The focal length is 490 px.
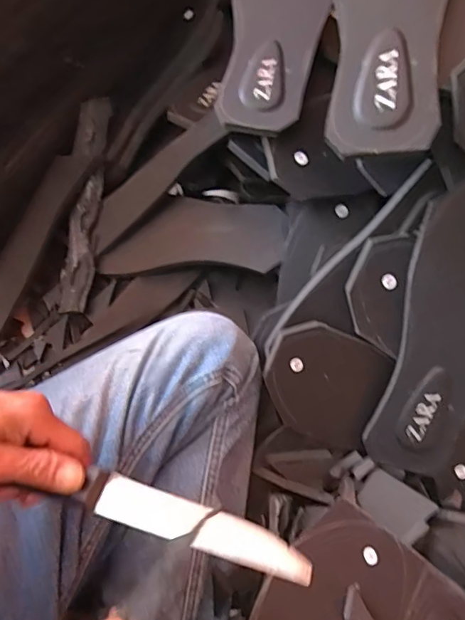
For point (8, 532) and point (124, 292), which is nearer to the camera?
point (8, 532)

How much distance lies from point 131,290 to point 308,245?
0.21 meters

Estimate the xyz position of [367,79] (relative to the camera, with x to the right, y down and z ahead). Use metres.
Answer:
(0.099, -0.167, 0.370)

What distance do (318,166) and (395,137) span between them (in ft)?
0.38

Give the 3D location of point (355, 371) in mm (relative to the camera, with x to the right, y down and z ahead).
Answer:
(112, 57, 440)

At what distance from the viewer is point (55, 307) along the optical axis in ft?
1.84

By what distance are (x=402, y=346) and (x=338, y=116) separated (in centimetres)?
19.9

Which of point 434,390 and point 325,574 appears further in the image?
point 434,390

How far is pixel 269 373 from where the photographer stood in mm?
435

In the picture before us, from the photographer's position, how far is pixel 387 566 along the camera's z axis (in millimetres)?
381

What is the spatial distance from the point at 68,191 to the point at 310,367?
36.1 centimetres

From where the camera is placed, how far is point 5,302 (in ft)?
1.88

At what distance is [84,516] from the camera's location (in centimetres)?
37.4

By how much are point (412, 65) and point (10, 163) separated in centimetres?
43.2

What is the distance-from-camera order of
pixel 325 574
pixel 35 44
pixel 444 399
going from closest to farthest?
pixel 325 574 < pixel 444 399 < pixel 35 44

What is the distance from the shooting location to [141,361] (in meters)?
0.41

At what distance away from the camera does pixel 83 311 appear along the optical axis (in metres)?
0.56

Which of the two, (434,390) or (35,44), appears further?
(35,44)

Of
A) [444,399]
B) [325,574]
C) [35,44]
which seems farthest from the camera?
[35,44]

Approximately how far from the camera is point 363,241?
426mm

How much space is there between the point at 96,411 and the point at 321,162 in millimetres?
304

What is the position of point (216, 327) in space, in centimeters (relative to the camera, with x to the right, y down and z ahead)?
(-1.4, 1.6, 43.1)

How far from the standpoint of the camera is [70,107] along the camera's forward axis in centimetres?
59.5
